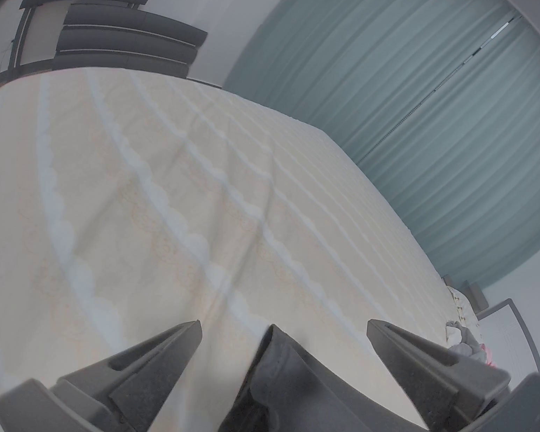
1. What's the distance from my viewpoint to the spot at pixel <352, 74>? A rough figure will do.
Around 117 centimeters.
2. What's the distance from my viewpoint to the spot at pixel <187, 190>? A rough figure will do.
Around 16 centimeters.
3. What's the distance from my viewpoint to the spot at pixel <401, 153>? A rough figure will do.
Around 115 centimeters.
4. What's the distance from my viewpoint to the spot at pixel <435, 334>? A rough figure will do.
Around 31 centimeters.
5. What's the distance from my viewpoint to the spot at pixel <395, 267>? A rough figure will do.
Around 37 centimeters.
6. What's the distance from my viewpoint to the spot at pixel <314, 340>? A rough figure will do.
Around 13 centimeters.
